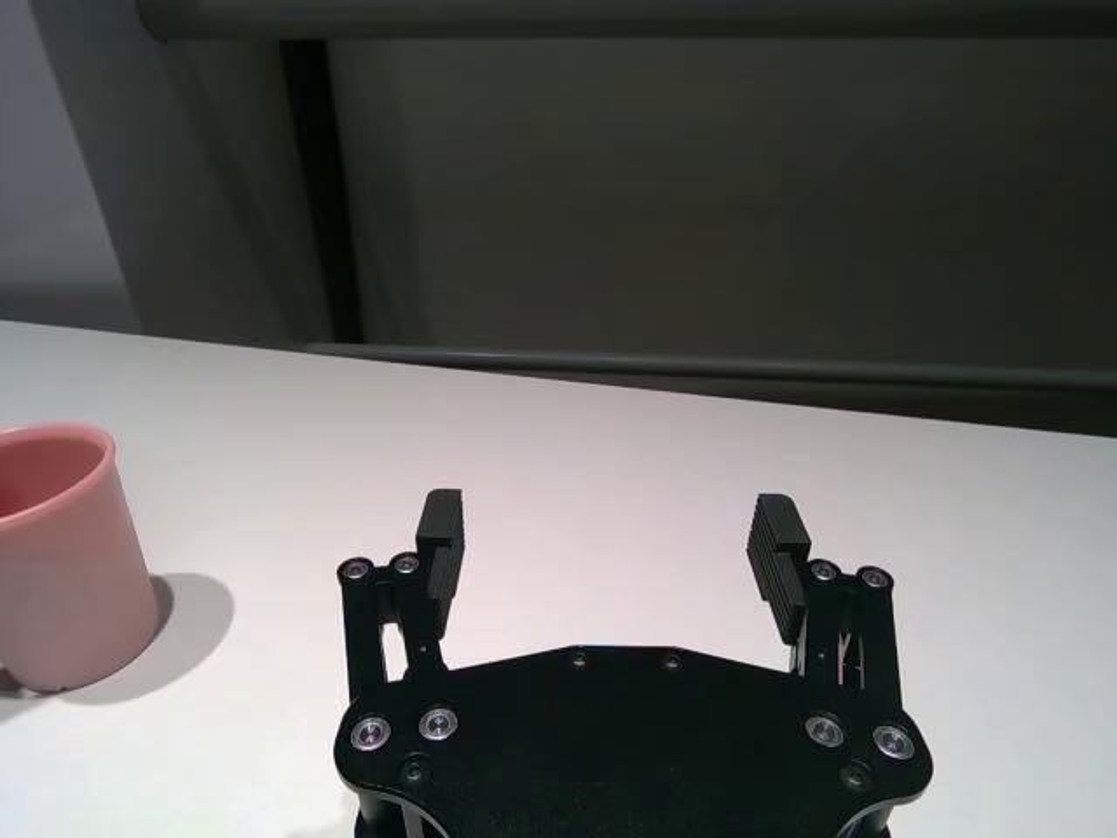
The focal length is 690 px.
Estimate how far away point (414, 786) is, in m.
0.094
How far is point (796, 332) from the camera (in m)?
0.923
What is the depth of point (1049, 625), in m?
0.282
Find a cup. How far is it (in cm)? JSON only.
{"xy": [53, 559], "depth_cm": 23.0}
